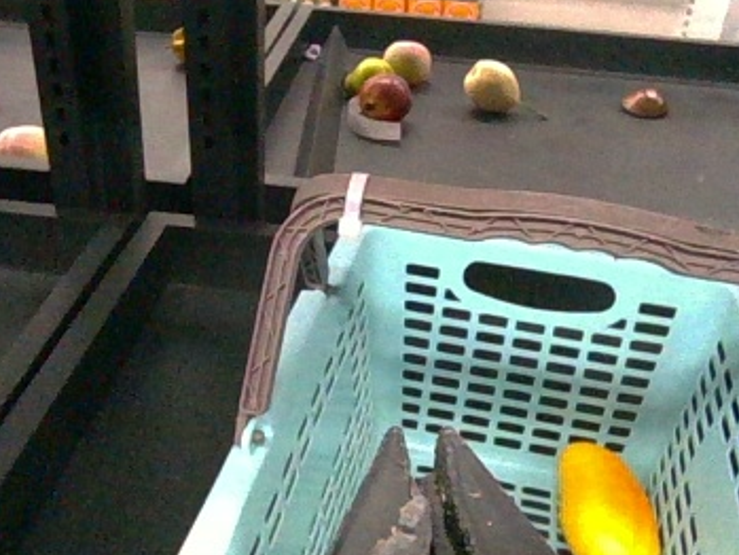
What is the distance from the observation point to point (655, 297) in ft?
1.930

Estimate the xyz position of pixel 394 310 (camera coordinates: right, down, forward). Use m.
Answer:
(0.018, 0.025, 0.631)

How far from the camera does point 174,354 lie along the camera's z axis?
77.8 cm

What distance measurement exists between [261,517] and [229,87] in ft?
1.687

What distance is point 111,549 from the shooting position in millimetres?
587

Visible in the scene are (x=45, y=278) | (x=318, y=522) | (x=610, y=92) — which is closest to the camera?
(x=318, y=522)

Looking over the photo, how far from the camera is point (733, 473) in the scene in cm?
48.3

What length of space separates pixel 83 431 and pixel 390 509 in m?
0.644

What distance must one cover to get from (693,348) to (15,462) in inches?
18.65

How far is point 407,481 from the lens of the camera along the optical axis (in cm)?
9.2

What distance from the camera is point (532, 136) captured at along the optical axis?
4.132 feet

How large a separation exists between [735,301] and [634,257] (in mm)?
197

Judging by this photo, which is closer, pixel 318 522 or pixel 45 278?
pixel 318 522

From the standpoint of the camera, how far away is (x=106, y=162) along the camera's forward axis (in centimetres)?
86.2

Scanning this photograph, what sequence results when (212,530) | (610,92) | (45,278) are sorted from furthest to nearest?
1. (610,92)
2. (45,278)
3. (212,530)

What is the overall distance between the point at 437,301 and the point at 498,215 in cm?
22.6

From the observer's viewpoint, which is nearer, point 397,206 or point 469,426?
point 397,206

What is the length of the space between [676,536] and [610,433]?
0.113 metres

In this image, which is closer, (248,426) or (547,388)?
(248,426)

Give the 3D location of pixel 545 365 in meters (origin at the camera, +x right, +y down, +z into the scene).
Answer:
(0.130, 0.065, 0.629)

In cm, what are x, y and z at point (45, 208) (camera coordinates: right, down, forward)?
(-33.6, -7.1, 86.7)

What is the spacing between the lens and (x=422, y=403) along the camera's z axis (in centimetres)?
66.8

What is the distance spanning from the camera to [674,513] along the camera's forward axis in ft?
1.825
